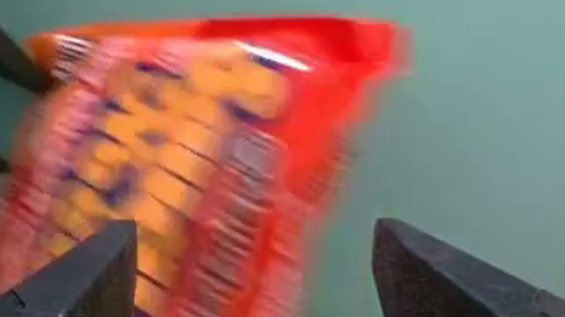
Estimate depth: the packet at (168, 175). Answer in cm. Number only.
Answer: 14.5
Align with the packet at (168, 175): left or right?
Answer: left
